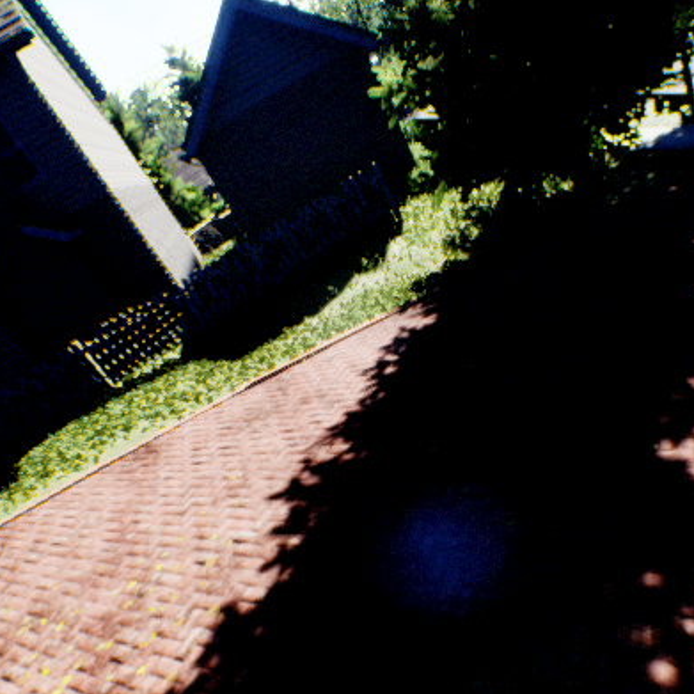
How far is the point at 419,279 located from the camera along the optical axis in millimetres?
11803

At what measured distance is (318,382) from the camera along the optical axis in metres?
9.00

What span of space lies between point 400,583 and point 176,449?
561 cm

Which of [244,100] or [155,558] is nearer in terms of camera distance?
[155,558]

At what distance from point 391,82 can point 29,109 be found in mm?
8665

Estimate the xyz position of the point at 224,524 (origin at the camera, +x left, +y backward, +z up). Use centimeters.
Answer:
(137, -635, -205)

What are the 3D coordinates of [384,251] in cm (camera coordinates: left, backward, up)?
(-91, -1335, 208)

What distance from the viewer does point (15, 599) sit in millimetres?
7116

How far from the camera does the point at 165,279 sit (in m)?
16.5

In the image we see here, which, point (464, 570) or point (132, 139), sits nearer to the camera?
point (464, 570)

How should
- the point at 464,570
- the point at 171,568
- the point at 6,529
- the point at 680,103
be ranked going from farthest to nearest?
the point at 680,103 > the point at 6,529 > the point at 171,568 > the point at 464,570

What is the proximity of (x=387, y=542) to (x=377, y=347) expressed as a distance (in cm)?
475

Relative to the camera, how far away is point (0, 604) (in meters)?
7.17

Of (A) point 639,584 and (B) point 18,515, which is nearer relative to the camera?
(A) point 639,584

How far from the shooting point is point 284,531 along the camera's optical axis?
571cm

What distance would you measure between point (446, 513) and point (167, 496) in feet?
14.3

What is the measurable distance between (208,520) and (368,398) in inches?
102

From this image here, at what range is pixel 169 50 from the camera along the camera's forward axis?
3900cm

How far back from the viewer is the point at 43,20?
21260mm

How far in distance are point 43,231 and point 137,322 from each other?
360 cm

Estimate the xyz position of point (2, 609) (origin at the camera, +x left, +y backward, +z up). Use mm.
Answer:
(4260, -7020, -3305)

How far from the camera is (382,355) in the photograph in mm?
8867

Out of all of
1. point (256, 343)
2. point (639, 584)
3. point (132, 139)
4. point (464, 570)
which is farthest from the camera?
point (132, 139)
